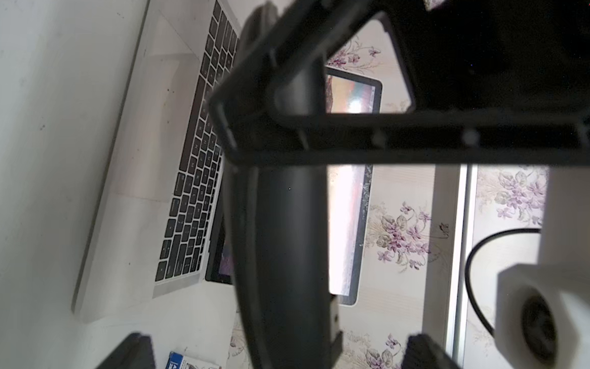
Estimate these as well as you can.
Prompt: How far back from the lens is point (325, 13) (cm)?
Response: about 6.0 centimetres

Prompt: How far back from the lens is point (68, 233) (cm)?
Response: about 21.1 centimetres

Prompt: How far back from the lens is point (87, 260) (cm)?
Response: about 22.5 centimetres

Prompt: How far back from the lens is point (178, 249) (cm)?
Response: about 35.0 centimetres

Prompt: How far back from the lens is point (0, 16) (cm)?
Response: about 14.6 centimetres

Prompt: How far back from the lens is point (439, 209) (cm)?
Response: about 67.5 centimetres

